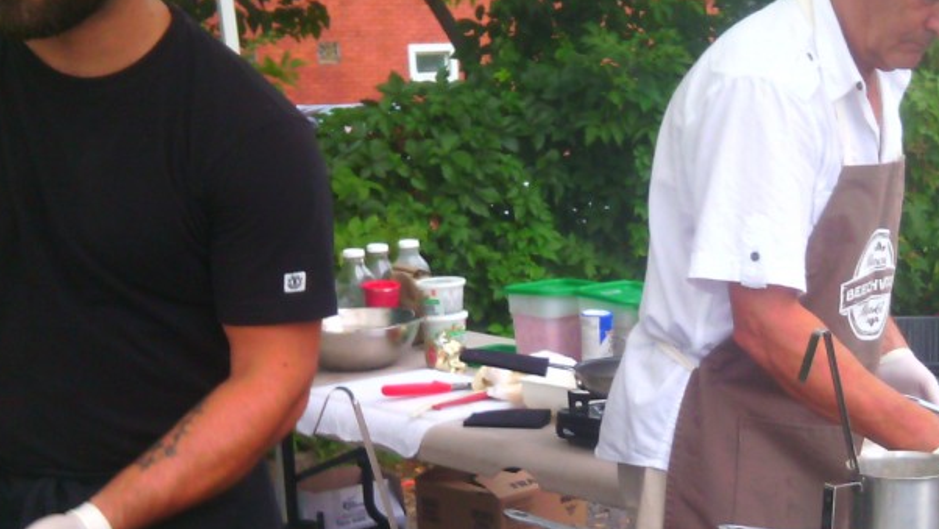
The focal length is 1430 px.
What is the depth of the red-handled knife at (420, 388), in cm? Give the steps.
Edge pixels: (381, 391), (470, 384)
True size parallel to the image plane ≈ 24.2 cm
Size in pixels = √((470 − 381)² + (391 − 384)²) = 89 px
Depth = focal length × true size / size in pixels = 1430 × 24.2 / 89 = 388.8 cm
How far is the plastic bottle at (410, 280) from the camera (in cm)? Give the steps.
Edge pixels: (414, 238), (415, 316)
True size parallel to the image plane ≈ 25.6 cm
Size in pixels = √((415 − 414)² + (316 − 238)²) = 78 px
Depth = focal length × true size / size in pixels = 1430 × 25.6 / 78 = 469.3 cm
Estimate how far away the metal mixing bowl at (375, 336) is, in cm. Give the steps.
Edge pixels: (320, 335), (416, 335)
True size parallel to the image plane ≈ 27.4 cm
Size in pixels = 416 − 320 = 96 px
Depth = focal length × true size / size in pixels = 1430 × 27.4 / 96 = 408.1 cm
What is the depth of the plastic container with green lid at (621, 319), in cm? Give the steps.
Edge pixels: (610, 281), (610, 356)
True size parallel to the image plane ≈ 22.4 cm
Size in pixels = 356 − 281 = 75 px
Depth = focal length × true size / size in pixels = 1430 × 22.4 / 75 = 427.1 cm
